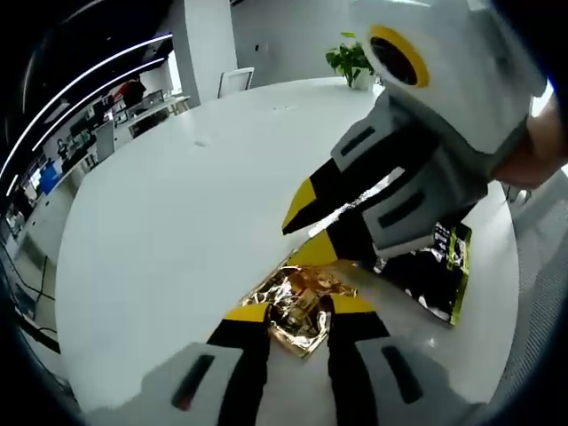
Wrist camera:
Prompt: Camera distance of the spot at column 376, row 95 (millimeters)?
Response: 664

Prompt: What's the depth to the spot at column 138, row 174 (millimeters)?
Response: 307

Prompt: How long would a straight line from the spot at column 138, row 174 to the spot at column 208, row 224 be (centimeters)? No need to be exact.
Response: 29

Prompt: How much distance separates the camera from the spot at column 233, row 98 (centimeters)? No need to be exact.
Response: 73

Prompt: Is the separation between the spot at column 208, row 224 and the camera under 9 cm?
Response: No.

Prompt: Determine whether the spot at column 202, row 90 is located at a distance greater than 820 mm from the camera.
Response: Yes.

